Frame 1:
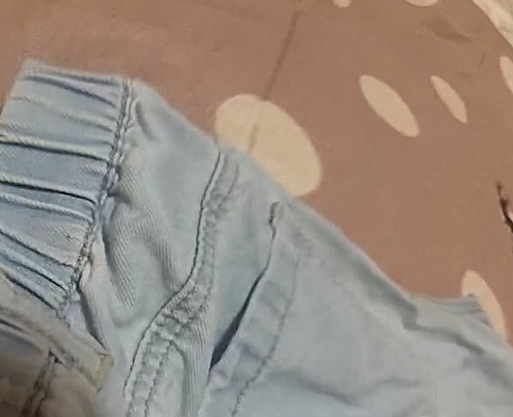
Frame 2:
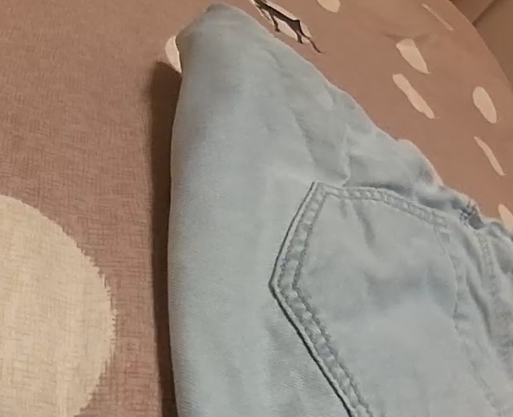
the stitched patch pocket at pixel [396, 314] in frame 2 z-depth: 17.2 cm
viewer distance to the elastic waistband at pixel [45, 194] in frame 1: 11.7 cm
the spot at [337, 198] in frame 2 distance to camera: 18.2 cm
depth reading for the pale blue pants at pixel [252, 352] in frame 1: 14.9 cm
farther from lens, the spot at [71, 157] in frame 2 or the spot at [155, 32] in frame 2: the spot at [155, 32] in frame 2
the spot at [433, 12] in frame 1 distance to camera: 59.9 cm
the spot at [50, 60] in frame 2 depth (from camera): 18.9 cm
